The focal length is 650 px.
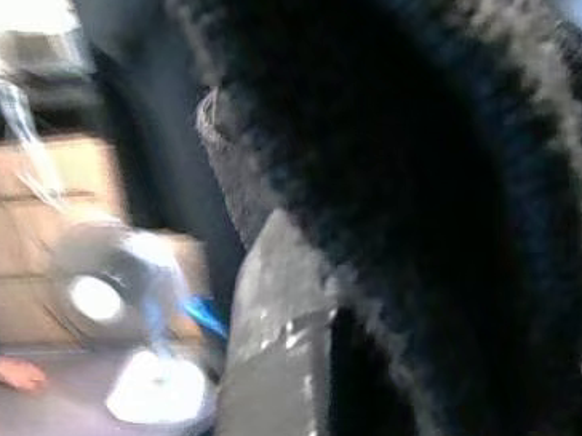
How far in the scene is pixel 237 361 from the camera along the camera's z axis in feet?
0.219

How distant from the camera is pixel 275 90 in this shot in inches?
2.62

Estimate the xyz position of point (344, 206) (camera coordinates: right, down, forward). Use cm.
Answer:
(0.5, -0.1, 6.6)

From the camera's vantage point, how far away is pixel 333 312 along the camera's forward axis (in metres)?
0.066

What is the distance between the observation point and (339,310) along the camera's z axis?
0.218ft

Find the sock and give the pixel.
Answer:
[386, 114]

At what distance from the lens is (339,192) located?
66mm

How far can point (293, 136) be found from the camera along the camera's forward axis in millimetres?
67

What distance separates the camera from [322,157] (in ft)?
0.219

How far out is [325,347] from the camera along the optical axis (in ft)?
0.209
